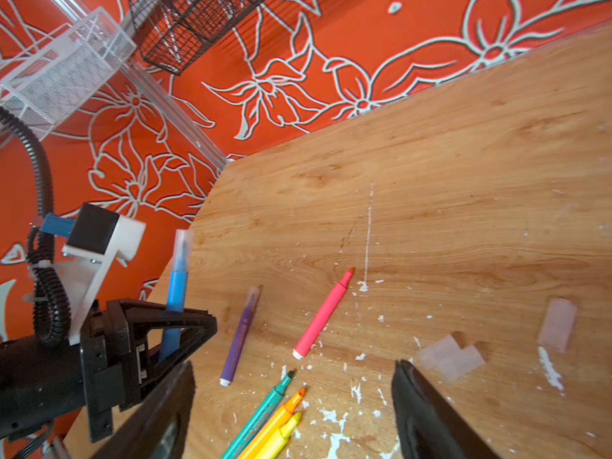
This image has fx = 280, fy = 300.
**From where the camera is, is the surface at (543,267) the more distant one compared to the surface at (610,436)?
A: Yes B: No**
A

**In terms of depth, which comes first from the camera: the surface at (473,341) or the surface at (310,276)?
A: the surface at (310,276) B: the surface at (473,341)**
B

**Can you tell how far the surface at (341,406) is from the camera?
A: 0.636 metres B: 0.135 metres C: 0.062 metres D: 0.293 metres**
D

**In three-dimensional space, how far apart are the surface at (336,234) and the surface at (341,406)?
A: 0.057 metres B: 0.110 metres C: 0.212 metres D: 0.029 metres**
C

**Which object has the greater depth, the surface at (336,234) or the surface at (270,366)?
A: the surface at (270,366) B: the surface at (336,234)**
B

